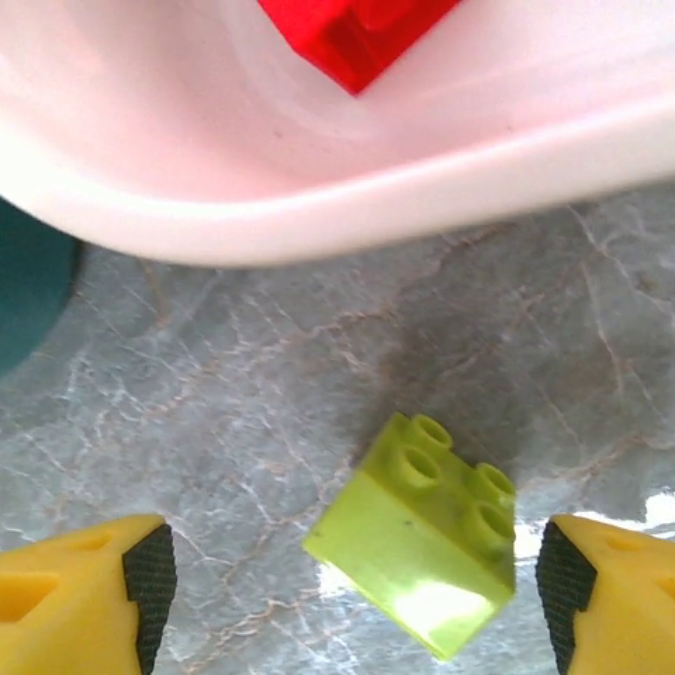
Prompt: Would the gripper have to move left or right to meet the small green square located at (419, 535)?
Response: right

